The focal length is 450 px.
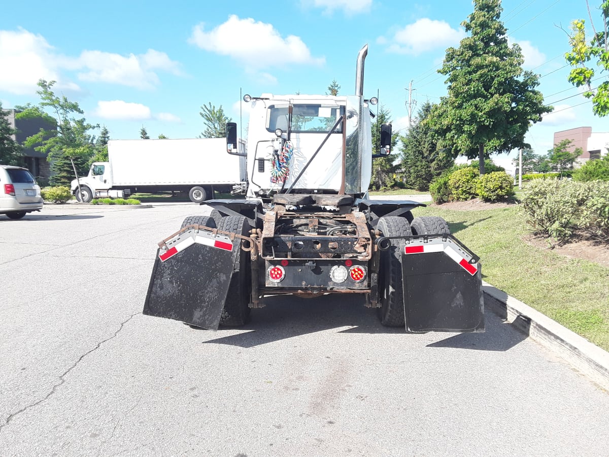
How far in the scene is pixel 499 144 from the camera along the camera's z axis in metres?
16.8

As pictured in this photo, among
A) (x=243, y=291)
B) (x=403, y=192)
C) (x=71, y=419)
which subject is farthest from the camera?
(x=403, y=192)

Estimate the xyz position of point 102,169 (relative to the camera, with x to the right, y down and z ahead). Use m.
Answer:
(-12.56, -3.65, 28.27)

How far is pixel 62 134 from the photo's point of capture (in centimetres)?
2905

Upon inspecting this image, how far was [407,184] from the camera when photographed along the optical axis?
34438 millimetres

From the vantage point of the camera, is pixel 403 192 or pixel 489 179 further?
pixel 403 192

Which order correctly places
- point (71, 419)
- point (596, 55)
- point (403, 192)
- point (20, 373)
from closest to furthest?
point (71, 419)
point (20, 373)
point (596, 55)
point (403, 192)

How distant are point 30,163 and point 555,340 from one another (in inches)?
1886

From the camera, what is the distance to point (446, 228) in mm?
5184

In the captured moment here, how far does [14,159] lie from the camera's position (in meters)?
34.2

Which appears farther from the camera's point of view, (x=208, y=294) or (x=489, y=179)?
(x=489, y=179)

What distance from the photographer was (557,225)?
7363 millimetres

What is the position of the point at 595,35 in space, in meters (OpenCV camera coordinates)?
(4.38, -2.90, 6.83)

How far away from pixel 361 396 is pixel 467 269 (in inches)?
62.1

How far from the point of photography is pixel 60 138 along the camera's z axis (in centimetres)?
2838

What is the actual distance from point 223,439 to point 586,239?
6850mm

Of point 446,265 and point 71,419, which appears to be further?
point 446,265

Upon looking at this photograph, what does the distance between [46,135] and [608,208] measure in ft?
105

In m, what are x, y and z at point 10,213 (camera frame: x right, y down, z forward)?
(-10.17, -0.54, 15.72)

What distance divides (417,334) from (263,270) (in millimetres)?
1841

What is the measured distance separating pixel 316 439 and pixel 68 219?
625 inches

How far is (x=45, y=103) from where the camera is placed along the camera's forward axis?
89.0 ft

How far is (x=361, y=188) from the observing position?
22.9 feet
